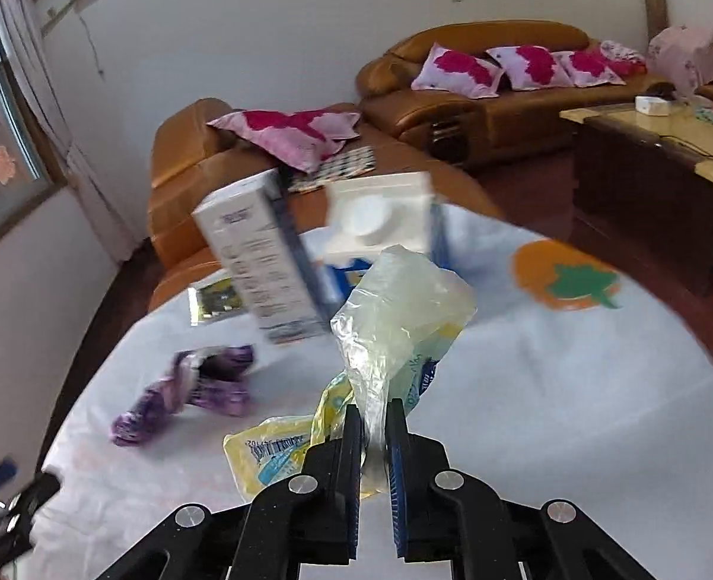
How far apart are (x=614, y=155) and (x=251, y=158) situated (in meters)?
1.34

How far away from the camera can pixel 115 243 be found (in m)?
2.15

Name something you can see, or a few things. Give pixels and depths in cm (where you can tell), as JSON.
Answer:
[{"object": "crumpled yellow-and-clear plastic wrapper", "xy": [395, 316]}, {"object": "white tablecloth", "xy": [551, 406], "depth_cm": 18.3}]

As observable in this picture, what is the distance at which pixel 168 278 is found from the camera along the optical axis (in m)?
1.03

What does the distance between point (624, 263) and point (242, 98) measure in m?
2.39

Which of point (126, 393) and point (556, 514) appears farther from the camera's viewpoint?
point (126, 393)

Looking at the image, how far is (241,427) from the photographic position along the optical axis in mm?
242

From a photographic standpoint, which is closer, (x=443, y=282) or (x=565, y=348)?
(x=443, y=282)

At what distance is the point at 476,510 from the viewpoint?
62 millimetres

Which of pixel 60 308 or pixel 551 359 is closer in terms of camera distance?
pixel 551 359

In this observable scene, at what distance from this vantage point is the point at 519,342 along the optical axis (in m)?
0.23

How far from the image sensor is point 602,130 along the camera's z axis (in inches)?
40.48

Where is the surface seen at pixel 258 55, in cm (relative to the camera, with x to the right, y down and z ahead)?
(-66.2, -159.5, 204.6)

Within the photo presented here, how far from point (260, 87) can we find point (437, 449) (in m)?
2.62

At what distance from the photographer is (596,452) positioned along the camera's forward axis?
15.0 cm

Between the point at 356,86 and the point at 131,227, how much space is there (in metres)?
1.91

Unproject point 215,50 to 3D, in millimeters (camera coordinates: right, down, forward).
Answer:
(-949, -1626, 1939)

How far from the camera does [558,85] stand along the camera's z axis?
5.925ft
